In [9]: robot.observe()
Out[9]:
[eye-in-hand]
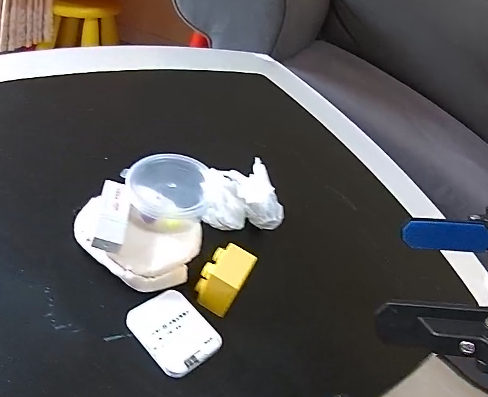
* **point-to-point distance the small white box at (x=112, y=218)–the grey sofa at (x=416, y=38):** 43.1 inches
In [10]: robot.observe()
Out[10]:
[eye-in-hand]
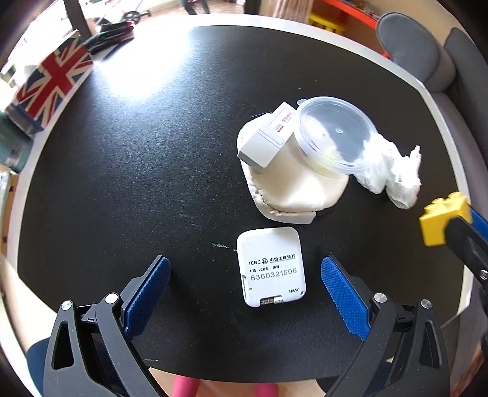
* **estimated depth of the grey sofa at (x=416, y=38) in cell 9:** 39.9 inches
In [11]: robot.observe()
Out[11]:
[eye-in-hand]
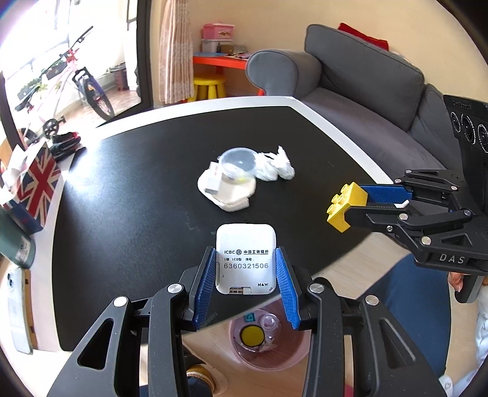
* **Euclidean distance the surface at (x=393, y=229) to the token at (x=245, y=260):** 4.1 inches
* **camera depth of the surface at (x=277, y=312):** 21.1 inches
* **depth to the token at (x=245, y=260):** 4.6 inches
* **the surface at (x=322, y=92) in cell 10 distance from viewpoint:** 6.4 inches
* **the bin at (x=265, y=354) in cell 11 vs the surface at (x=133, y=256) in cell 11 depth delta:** 10.1 inches
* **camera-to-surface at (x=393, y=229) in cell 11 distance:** 4.0 inches
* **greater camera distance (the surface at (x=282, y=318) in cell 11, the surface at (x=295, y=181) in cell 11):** The surface at (x=282, y=318) in cell 11
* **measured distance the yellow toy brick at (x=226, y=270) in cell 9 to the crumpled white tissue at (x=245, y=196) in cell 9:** 2.6 inches
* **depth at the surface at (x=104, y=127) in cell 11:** 14.8 inches
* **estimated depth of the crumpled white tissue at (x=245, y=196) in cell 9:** 10.9 inches
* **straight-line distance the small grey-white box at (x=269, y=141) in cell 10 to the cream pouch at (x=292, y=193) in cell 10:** 1.4 inches
